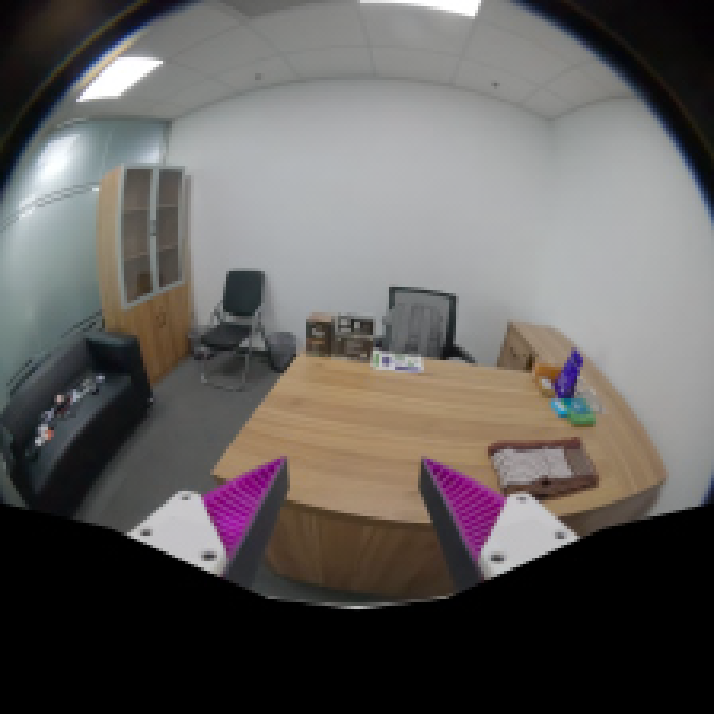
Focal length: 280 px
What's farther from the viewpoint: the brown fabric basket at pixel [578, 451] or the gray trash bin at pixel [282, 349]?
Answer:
gray trash bin
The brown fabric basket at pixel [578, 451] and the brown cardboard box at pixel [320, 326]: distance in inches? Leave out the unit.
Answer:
38.7
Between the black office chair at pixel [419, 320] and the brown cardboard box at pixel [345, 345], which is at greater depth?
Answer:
black office chair
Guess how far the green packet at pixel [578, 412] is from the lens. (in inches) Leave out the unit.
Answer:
29.7
